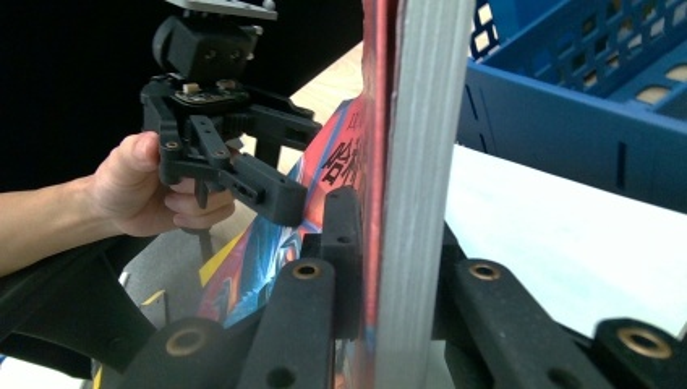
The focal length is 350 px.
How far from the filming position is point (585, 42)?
20.1 cm

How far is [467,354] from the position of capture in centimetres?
6.7

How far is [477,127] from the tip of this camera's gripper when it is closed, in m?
0.125

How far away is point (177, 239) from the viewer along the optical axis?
1.795 meters

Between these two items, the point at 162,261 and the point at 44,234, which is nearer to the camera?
the point at 44,234

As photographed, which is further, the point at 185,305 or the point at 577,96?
the point at 185,305

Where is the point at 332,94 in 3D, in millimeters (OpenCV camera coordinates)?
(-13, -126, 446)

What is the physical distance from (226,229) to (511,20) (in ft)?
0.999

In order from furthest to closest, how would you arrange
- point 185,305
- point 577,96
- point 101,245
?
point 185,305 > point 101,245 > point 577,96

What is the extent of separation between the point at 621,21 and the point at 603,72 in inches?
1.13

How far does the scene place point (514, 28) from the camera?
0.233 meters

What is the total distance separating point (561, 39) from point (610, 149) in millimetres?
105

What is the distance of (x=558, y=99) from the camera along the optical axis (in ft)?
0.449

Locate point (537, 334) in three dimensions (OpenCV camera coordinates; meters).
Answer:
(0.029, 0.021, 0.052)

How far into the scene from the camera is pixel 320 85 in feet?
1.589

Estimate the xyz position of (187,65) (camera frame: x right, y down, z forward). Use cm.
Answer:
(-9.3, -7.7, 21.0)

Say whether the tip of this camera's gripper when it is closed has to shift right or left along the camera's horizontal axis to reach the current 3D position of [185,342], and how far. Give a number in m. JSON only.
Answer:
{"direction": "left", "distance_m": 0.033}

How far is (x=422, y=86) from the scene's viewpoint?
5.2 cm

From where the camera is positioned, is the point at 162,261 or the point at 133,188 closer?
the point at 133,188

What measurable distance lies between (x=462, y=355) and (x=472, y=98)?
0.156 metres

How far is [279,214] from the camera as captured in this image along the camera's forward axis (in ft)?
0.551

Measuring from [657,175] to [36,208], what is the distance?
404 mm

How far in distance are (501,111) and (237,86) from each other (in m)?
0.172

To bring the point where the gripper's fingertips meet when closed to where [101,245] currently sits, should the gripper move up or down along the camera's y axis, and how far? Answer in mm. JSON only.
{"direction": "down", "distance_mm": 46}

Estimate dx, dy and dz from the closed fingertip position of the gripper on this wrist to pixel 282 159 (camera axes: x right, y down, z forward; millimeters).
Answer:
(-77, -45, 286)

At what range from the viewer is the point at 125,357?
43.4 centimetres

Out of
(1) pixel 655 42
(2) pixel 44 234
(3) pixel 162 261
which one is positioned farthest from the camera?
(3) pixel 162 261
